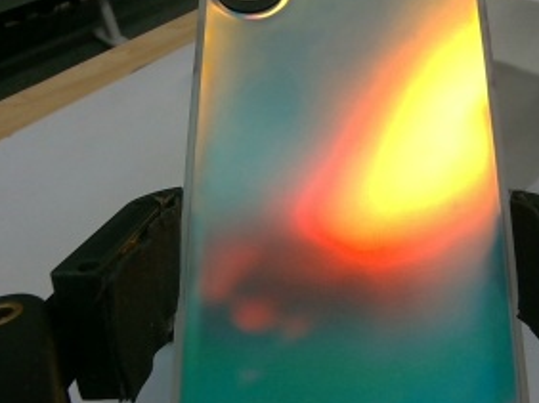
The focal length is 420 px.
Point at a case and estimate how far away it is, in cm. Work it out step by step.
Position in the image: (344, 211)
Edge pixels: (184, 200), (505, 200)
Size in pixels = 505 − 184 = 321 px
Physical size ≈ 6.4 cm
Depth = focal length × physical size ÷ size in pixels = 420 × 6.4 ÷ 321 = 8.4 cm
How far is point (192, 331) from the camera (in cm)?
8.0
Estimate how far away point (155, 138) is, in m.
0.342
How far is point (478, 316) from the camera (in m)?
0.080
